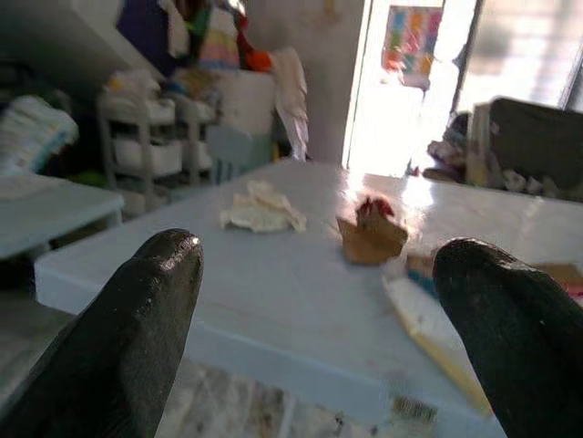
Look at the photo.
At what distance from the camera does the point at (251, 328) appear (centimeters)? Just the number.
32.4
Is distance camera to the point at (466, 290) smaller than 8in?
yes
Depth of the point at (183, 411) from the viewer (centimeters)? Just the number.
109.4
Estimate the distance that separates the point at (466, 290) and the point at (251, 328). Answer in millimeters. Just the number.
260
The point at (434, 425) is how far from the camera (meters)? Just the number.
0.261
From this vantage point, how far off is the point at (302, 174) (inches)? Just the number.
35.8
